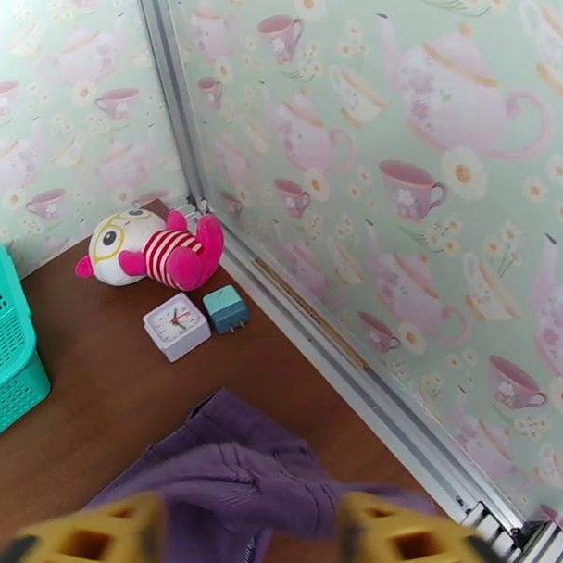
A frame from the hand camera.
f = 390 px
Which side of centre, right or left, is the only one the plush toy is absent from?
Right
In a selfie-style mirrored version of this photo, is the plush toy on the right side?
Yes
